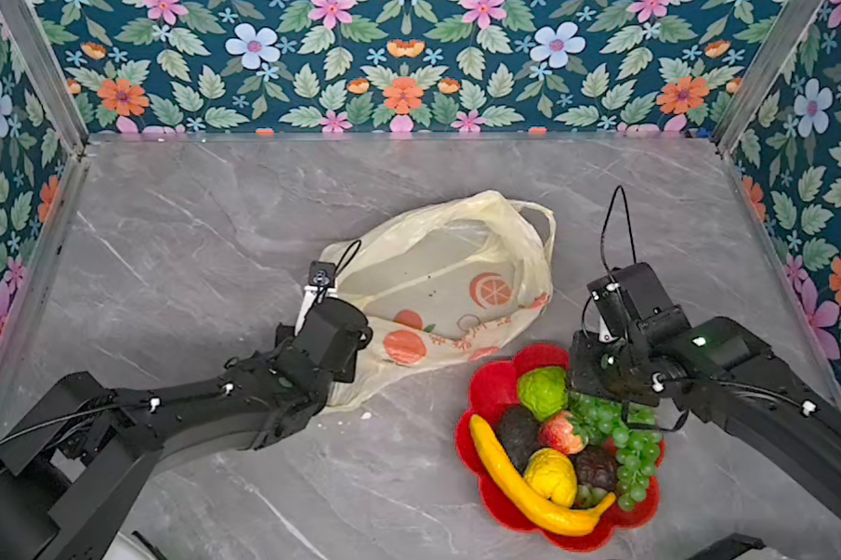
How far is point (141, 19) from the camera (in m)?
1.076
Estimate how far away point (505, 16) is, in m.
1.085
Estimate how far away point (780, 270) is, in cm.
110.9
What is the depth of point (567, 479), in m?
0.805
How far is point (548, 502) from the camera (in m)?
0.786
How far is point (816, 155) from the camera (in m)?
1.045
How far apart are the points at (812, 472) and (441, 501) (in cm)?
44.7
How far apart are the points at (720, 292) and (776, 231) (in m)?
0.201
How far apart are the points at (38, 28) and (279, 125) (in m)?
0.423
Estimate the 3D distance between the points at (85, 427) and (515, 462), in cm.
52.2
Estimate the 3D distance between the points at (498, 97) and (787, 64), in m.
0.461
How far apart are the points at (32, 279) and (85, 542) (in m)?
0.737
